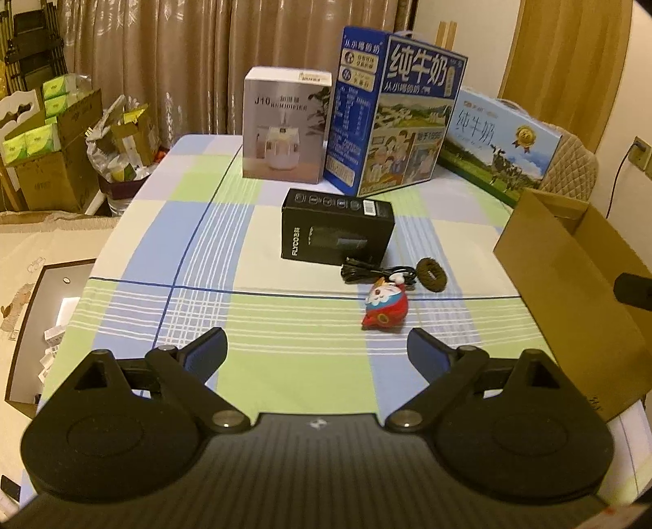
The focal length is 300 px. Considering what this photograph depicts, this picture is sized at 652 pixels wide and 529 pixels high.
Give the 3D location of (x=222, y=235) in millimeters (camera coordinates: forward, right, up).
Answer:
(397, -129, 31)

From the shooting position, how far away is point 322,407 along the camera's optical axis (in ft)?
0.814

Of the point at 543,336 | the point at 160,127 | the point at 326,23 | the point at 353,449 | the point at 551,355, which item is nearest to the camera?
the point at 353,449

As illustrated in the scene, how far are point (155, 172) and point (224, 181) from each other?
0.483ft

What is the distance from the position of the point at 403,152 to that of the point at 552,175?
558mm

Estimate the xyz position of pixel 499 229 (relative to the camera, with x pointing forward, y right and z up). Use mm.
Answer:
(504, 344, 56)

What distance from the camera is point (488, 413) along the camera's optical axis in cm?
5.6

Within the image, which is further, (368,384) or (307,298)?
(307,298)

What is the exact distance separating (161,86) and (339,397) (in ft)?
5.204

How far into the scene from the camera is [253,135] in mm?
454

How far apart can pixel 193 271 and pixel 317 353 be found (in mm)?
177

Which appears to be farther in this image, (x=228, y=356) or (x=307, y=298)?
(x=307, y=298)

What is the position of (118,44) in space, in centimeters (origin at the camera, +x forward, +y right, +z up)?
(98.2, -99.6, 107.1)

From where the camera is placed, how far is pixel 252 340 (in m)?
0.292

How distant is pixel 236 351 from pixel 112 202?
0.970 metres

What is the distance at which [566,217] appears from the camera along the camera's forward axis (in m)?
0.401

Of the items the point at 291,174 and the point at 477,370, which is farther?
the point at 291,174

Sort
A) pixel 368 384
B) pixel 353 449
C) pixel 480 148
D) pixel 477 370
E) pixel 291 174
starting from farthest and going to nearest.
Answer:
pixel 480 148, pixel 291 174, pixel 368 384, pixel 477 370, pixel 353 449

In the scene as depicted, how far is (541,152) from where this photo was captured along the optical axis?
1.538 ft

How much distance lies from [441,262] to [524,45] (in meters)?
0.635

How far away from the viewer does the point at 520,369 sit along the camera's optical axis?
0.071 metres

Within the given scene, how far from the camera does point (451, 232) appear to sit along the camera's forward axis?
1.542ft

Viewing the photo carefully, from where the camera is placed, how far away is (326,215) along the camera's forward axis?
1.090 ft
